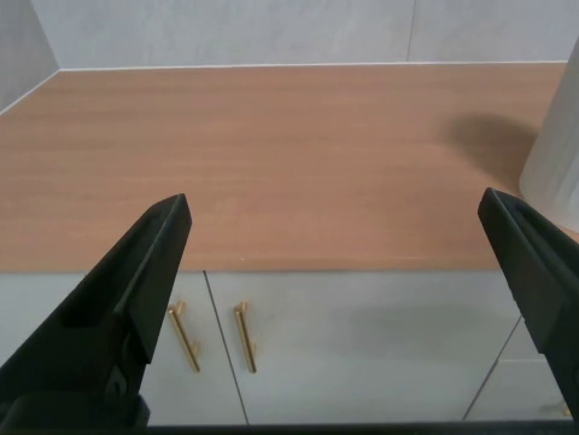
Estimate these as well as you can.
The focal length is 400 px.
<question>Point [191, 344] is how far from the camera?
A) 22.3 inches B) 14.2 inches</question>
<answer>A</answer>
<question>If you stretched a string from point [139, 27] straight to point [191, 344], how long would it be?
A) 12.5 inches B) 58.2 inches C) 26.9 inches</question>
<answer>C</answer>
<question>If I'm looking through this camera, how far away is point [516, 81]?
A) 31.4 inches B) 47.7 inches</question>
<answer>A</answer>
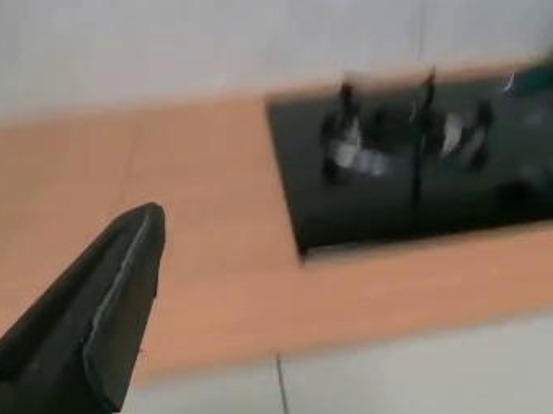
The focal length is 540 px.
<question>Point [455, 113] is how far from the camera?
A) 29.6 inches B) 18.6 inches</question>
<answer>A</answer>
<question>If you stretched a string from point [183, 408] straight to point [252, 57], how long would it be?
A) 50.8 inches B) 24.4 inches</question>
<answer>B</answer>
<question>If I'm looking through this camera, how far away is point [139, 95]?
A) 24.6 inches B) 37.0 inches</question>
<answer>B</answer>
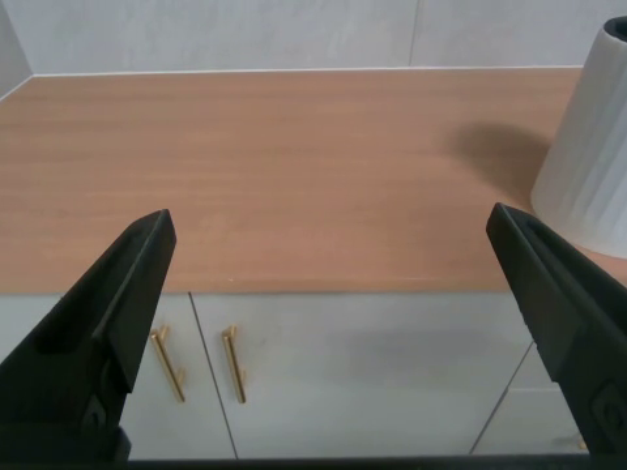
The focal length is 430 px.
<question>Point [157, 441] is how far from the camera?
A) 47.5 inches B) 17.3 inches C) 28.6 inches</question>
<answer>C</answer>
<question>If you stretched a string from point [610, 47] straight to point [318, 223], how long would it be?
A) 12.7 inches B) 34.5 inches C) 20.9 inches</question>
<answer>A</answer>
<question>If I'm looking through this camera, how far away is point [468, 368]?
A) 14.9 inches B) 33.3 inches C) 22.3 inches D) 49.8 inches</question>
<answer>C</answer>
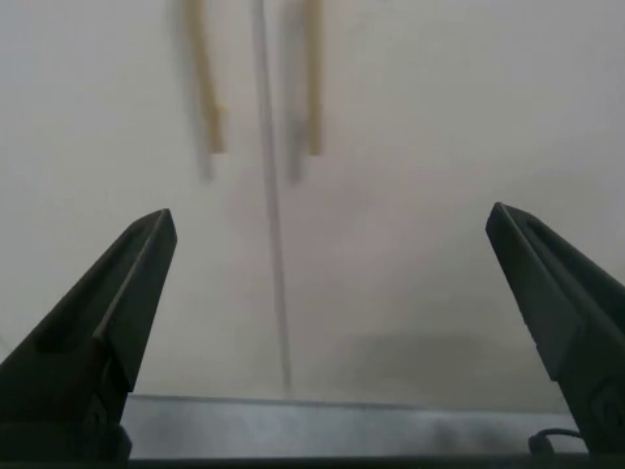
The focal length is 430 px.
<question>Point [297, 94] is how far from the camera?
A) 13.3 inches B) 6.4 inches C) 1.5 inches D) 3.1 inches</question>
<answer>A</answer>
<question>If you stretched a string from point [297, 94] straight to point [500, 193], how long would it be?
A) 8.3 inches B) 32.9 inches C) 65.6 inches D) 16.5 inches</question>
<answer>A</answer>
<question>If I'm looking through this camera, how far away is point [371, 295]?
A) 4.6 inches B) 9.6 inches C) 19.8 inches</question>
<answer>C</answer>
